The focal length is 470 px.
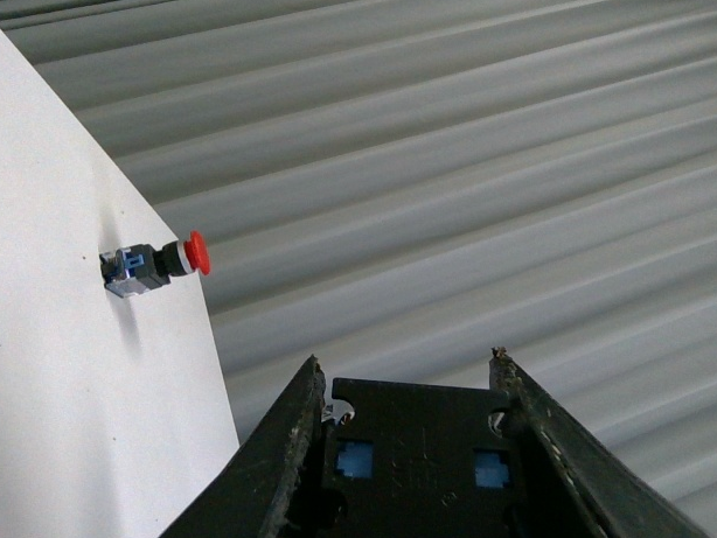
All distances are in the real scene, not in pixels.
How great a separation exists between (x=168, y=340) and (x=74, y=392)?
22.6 cm

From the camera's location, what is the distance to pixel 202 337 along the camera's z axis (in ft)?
2.572

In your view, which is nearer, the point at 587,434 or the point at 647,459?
the point at 587,434

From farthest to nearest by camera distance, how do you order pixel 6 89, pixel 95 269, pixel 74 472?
pixel 95 269, pixel 6 89, pixel 74 472

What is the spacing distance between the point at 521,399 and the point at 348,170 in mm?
892

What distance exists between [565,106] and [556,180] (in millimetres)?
178

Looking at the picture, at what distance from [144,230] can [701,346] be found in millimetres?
1091

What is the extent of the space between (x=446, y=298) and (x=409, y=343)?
4.76 inches

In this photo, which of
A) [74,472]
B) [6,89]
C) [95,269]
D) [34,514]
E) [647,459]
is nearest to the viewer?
[34,514]

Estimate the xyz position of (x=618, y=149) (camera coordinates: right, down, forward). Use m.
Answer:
(0.576, -0.264, 1.032)

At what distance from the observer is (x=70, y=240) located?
32.2cm

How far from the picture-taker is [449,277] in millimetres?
933

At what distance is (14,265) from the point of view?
24.9 centimetres

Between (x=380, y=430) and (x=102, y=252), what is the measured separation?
366 millimetres

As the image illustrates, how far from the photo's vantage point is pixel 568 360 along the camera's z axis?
92.9cm

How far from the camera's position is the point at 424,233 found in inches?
37.18

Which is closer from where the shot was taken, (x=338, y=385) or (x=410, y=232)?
(x=338, y=385)

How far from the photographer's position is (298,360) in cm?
87.6

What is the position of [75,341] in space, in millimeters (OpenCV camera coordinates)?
(-178, 45, 289)

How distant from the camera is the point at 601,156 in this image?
1023 mm

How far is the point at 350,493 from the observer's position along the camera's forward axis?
67 mm

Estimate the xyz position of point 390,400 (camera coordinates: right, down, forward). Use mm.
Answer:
(5, 22, 78)

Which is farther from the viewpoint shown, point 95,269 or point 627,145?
point 627,145
